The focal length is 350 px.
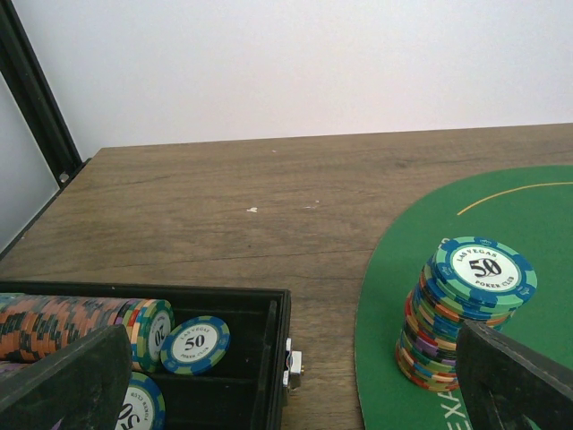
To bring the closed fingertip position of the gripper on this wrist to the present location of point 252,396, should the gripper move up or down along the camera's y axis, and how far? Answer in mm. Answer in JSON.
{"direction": "down", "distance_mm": 55}

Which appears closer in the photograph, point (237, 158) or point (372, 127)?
point (237, 158)

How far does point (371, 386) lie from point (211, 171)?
0.957 ft

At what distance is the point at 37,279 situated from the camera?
27.6 cm

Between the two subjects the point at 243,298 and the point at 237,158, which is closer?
the point at 243,298

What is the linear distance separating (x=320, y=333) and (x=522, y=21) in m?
0.427

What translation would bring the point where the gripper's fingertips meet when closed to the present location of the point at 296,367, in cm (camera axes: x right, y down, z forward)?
(0.3, 4.0, 8.1)

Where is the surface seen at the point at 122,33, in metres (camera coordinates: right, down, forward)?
(-0.192, -0.210, 0.396)

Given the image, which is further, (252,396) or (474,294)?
(252,396)

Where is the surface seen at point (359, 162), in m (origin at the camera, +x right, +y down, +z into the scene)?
(0.080, -0.064, 0.406)

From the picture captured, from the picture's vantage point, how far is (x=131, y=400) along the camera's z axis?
0.169 m

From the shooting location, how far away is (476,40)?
0.411 meters

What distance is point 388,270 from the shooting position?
0.265 meters

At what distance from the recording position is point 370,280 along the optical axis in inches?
10.12

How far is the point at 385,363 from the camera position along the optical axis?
8.03 inches

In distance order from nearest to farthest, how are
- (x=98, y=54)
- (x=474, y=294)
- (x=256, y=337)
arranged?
(x=474, y=294)
(x=256, y=337)
(x=98, y=54)

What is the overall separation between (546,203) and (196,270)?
32.1 centimetres

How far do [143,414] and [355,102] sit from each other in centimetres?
40.5

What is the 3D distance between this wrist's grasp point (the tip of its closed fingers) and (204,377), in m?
0.107

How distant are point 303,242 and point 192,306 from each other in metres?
0.113

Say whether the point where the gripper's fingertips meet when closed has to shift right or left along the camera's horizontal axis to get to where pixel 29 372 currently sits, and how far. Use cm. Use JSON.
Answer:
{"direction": "left", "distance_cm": 5.1}

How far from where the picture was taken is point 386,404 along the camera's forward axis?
185mm

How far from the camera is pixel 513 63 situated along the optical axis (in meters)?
0.428

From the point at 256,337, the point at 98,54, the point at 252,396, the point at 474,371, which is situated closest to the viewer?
the point at 474,371

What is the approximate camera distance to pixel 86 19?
38.6cm

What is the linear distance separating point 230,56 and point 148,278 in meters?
0.280

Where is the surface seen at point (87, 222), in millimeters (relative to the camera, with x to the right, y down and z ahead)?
(-195, 4, 335)
